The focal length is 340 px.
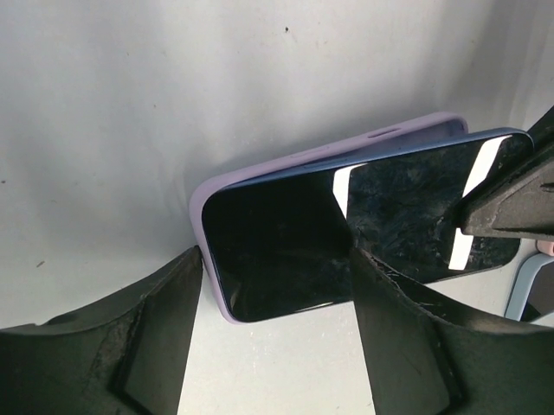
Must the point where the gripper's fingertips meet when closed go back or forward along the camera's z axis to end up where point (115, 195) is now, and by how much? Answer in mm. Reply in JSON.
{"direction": "back", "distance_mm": 23}

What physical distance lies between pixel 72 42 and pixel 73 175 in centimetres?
4.3

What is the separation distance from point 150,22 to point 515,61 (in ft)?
0.676

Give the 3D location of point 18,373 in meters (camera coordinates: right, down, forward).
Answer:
(-0.038, 0.024, 0.049)

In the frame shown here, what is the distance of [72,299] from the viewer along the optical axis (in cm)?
13.2

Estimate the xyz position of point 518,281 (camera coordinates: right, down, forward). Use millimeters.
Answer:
(210, 62, 292)

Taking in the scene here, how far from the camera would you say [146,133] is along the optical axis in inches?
4.87

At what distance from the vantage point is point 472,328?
0.201 feet

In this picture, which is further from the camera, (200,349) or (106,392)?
(200,349)

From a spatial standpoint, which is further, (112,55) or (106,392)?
(112,55)

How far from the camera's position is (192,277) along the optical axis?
12.9 centimetres

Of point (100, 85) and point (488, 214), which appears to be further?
point (488, 214)

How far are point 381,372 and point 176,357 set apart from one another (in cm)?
6.6

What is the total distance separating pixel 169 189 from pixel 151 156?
0.015m

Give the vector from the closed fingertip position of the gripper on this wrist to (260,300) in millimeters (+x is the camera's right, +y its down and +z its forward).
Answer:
(-7, 23, 5)

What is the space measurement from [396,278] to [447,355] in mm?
41

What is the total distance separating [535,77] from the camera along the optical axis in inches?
8.36

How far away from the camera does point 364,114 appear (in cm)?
16.4

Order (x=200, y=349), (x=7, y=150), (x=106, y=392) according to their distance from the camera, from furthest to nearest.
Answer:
(x=200, y=349), (x=7, y=150), (x=106, y=392)

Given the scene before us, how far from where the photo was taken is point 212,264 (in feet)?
0.468

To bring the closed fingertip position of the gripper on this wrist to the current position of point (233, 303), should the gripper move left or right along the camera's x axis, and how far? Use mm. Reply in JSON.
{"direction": "left", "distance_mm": 19}

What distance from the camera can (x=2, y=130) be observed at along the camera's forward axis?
105 mm

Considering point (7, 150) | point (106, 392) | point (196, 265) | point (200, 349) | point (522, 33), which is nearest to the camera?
point (106, 392)

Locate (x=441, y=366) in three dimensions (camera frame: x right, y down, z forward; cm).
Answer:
(3.2, 3.1, 6.6)

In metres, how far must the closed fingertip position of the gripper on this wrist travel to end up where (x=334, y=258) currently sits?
0.028

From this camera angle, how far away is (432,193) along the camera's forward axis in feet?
0.489

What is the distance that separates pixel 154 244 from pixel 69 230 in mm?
31
